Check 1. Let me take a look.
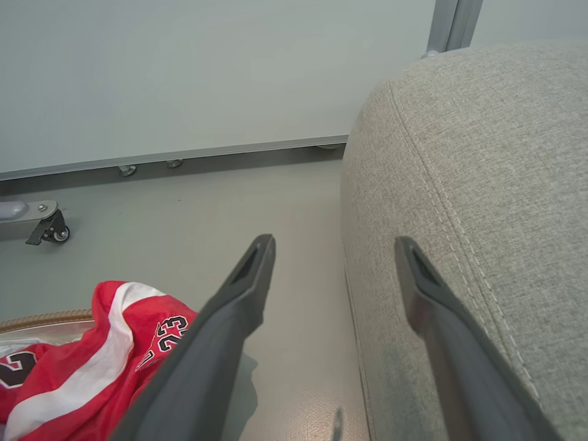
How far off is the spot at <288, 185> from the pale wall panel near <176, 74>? about 29.2 centimetres
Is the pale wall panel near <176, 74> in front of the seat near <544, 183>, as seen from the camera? no
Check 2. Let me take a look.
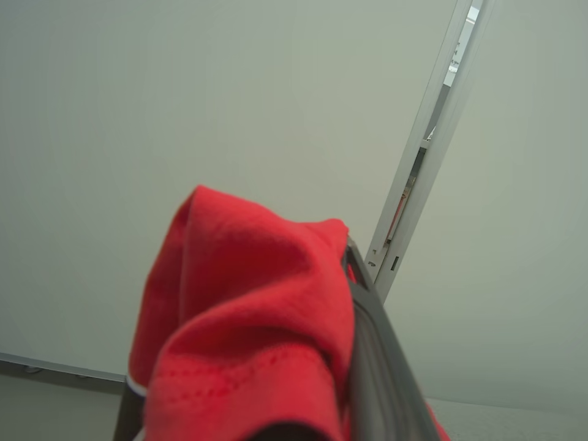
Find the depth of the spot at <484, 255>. about 66.6 centimetres
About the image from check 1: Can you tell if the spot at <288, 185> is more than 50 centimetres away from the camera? yes
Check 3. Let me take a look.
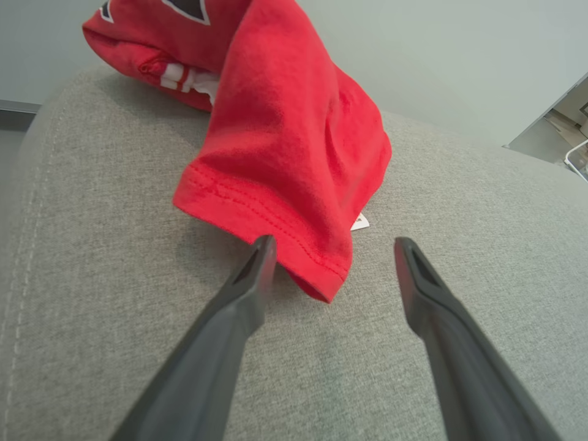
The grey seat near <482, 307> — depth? about 20.3 centimetres
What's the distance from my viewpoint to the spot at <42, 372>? about 12.6 centimetres
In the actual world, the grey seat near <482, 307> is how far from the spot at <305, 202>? about 16.8 centimetres
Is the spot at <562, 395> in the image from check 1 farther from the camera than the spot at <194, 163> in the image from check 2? no
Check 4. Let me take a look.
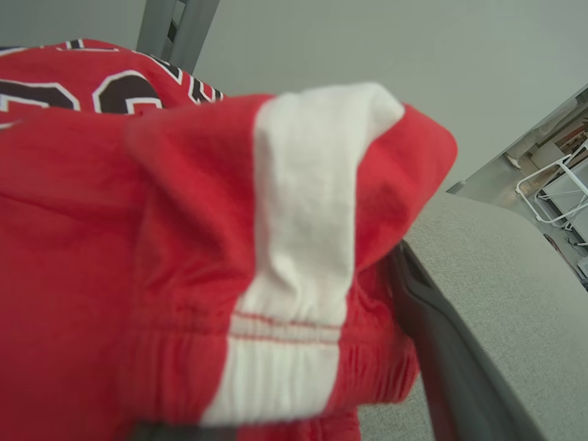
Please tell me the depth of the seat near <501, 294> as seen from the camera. about 35.5 centimetres
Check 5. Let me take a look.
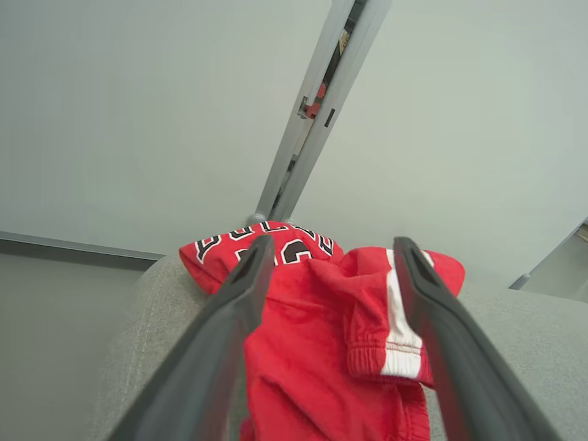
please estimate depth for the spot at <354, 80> about 53.5 centimetres
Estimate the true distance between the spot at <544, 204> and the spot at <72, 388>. about 118.8 centimetres
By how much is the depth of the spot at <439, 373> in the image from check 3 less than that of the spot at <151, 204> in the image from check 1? 61.1 centimetres
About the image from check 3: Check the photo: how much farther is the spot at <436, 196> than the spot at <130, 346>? about 14.5 centimetres
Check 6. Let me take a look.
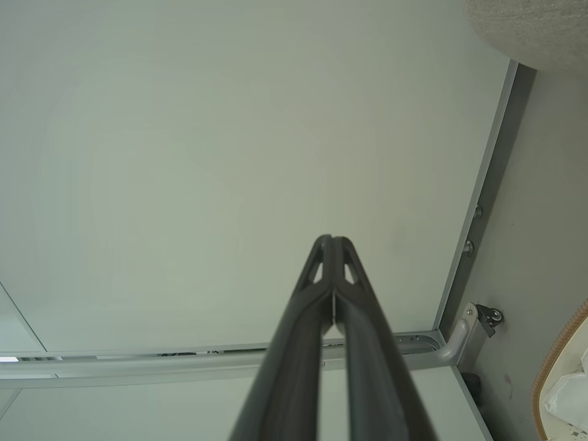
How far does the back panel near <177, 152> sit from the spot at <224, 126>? about 11.3 centimetres
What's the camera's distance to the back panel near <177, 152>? about 63.1 centimetres
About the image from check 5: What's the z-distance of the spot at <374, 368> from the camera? about 16.6 centimetres
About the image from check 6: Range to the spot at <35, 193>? about 66.5 centimetres
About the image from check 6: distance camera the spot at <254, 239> about 73.5 centimetres
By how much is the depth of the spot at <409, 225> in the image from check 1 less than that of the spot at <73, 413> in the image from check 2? 46.9 centimetres
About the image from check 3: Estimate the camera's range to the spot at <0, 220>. about 18.5 centimetres
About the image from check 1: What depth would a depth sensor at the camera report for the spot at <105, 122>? about 59.9 centimetres
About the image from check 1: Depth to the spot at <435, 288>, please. about 8.0 centimetres
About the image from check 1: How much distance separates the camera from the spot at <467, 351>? about 6.2 centimetres
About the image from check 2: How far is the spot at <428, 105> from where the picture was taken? about 57.8 centimetres
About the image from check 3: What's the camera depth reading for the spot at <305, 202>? about 12.3 centimetres
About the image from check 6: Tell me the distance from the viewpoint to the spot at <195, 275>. about 78.1 centimetres
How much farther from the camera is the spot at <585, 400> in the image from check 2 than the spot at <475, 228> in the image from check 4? 35.5 centimetres
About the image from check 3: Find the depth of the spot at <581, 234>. about 37.8 centimetres
